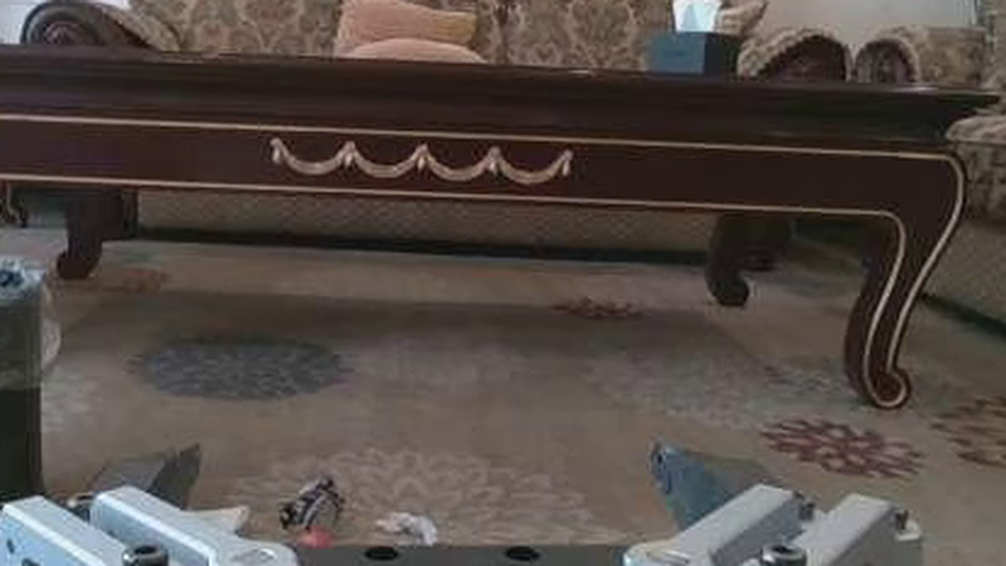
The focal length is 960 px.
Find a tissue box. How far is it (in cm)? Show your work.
Pixel: (720, 49)
Edge pixels: (647, 53), (737, 53)
Size in the image = 737 − 647 = 90 px
Real size ≈ 16.4 cm
Distance from the camera = focal length × real size ÷ size in the image = 960 × 16.4 ÷ 90 = 174.9 cm
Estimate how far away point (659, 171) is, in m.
1.45
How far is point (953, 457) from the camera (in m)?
1.30
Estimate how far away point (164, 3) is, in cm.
315.8
